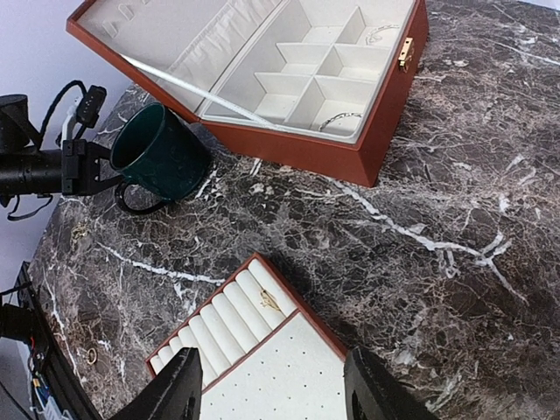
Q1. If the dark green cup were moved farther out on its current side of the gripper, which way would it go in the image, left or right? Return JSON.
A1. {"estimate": "left"}

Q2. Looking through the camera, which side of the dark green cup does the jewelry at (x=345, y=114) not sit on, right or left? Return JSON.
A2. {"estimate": "left"}

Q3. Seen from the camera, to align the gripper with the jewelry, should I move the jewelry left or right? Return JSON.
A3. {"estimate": "left"}

